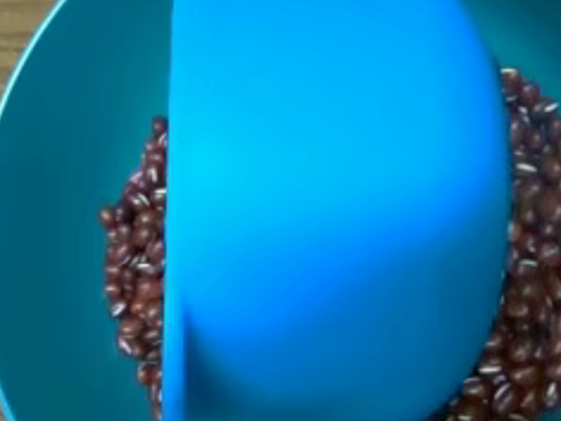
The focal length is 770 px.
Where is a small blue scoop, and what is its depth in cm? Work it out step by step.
Pixel: (336, 172)
Endpoints: (169, 180), (507, 189)
Apparent size = sqrt((507 - 169)**2 + (189 - 180)**2) = 338 px
Actual size ~ 4.5 cm
Depth = focal length * actual size / apparent size = 770 * 4.5 / 338 = 10.3 cm
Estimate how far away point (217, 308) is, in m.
0.097
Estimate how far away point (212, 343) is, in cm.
9.9
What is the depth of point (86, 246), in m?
0.231
